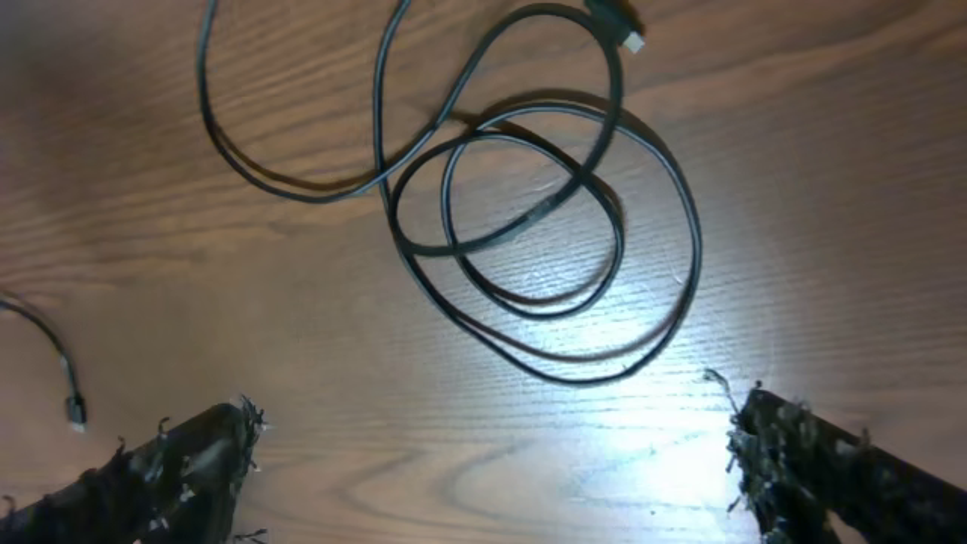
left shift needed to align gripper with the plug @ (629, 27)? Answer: Nope.
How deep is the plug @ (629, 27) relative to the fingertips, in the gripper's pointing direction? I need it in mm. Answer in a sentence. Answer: To be level with the plug @ (629, 27), the gripper must still advance 175 mm.
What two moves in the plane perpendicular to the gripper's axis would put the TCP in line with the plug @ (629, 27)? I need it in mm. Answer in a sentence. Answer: The in-plane displacement from the gripper axis to the plug @ (629, 27) amounts to 67 mm right and 79 mm up.
